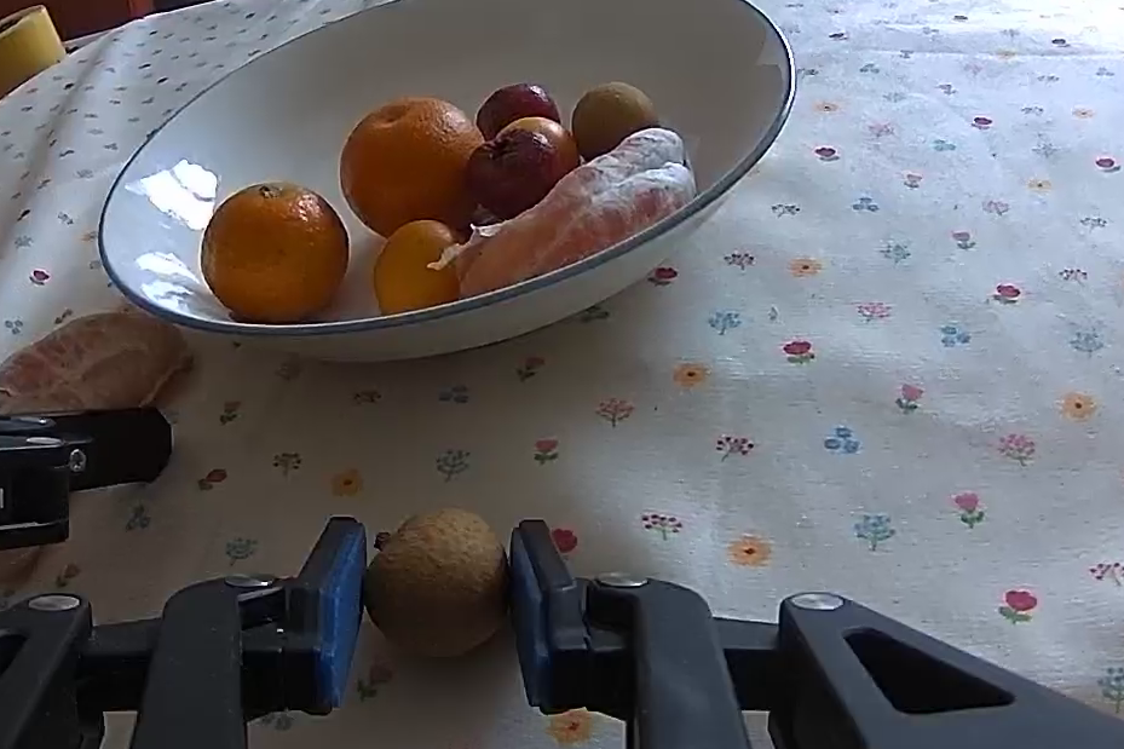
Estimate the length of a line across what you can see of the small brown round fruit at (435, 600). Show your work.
Physical size ≈ 2.2 cm
Edge pixels: (435, 511), (435, 657)
Size in pixels = 657 - 511 = 146 px
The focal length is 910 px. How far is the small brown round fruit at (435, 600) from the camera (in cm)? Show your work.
Depth = focal length * physical size / size in pixels = 910 * 2.2 / 146 = 13.7 cm
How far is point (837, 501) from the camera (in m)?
0.161
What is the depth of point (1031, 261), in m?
0.191
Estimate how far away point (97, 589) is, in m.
0.194
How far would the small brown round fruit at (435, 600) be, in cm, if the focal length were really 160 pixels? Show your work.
Depth = focal length * physical size / size in pixels = 160 * 2.2 / 146 = 2.4 cm
